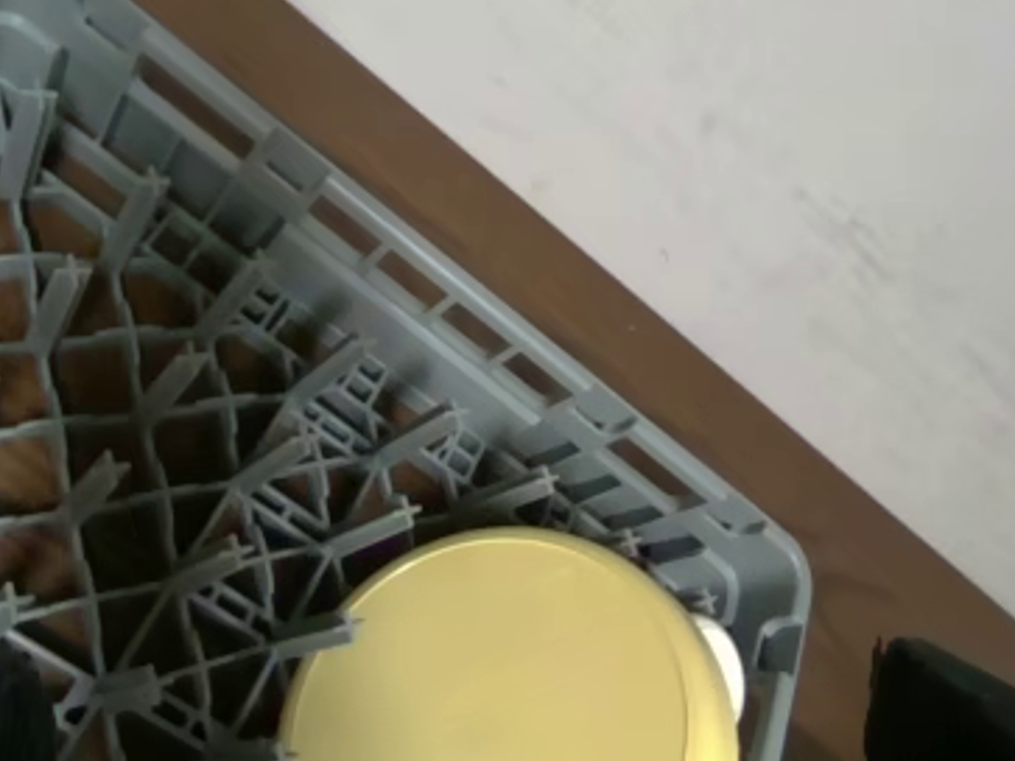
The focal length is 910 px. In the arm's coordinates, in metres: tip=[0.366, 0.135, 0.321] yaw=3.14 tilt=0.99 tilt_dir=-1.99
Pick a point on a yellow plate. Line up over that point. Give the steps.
Yellow plate: pixel (513, 742)
Going straight down, the gripper lands at: (2, 741)
Gap right in the picture ≈ 0.159 m
Gap up in the picture ≈ 0.001 m
Picture right, in the arm's axes = (cos(yaw), sin(yaw)) = (cos(3.14), sin(3.14)) = (-1.000, 0.002)
Picture up, in the arm's axes = (-sin(yaw), cos(yaw)) = (-0.002, -1.000)
Move = gap right × picture right + gap up × picture up = 0.159 × (-1.000, 0.002) + 0.001 × (-0.002, -1.000) = (-0.159, -0.001) m
New position = tip + move = (0.366, 0.135) + (-0.159, -0.001) = (0.207, 0.134) m
Length of the move = √((-0.159)² + (-0.001)²) = 0.159 m
Lined up to begin with (within 0.02 m)? 0.159 ≥ 0.02, so no
